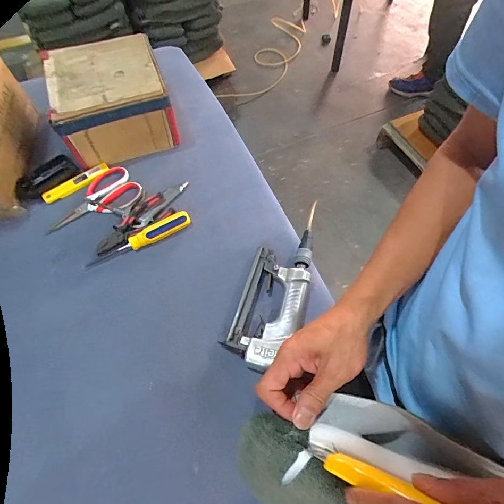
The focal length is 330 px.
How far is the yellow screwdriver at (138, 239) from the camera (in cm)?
59.2
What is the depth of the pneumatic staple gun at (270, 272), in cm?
53.6
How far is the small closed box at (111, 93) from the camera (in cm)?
68.9
